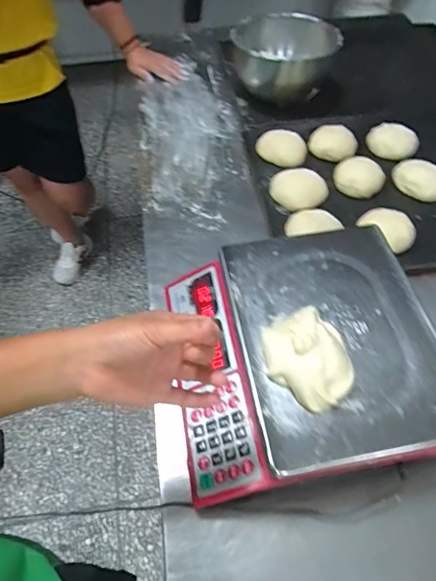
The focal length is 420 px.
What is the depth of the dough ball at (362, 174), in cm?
76.7
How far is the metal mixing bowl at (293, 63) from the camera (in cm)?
95.9
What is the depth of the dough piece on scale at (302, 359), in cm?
44.9
